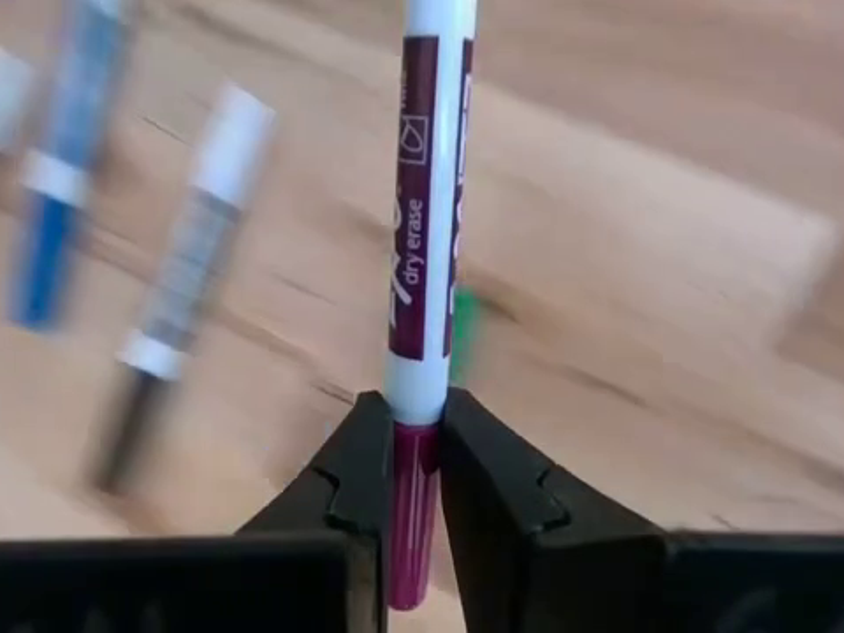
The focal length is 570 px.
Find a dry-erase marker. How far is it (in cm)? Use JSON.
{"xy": [238, 134], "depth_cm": 17.2}
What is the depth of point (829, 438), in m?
0.135
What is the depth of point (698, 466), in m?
0.144
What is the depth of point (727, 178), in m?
0.136
